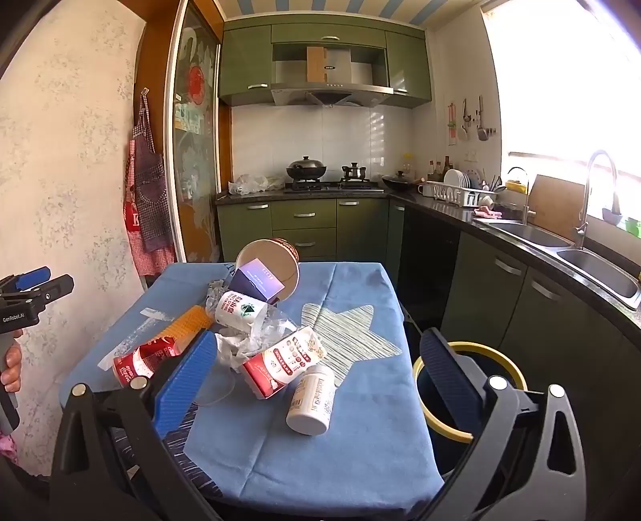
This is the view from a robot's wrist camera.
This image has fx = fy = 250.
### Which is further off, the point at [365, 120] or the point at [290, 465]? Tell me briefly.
the point at [365, 120]

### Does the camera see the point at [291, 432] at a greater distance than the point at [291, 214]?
No.

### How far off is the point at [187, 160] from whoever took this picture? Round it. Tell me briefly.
About 1.2 m.

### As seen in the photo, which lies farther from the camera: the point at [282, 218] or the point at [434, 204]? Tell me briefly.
The farther one is the point at [282, 218].

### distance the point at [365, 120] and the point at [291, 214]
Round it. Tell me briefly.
1.1 m

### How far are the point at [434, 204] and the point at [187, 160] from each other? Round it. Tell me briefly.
1.4 m or so.

